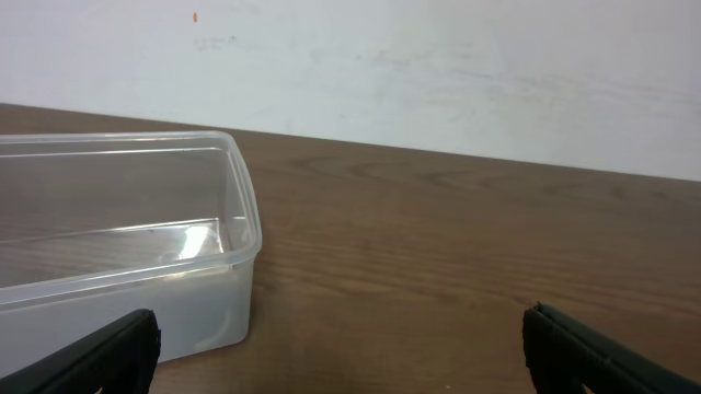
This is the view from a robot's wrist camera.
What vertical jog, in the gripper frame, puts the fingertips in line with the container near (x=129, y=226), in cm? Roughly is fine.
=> down by 11
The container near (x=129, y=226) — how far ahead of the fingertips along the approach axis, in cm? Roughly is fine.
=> 23
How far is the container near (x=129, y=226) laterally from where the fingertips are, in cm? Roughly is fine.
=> left by 22
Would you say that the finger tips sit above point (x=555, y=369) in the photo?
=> yes
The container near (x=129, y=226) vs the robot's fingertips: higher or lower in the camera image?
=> higher
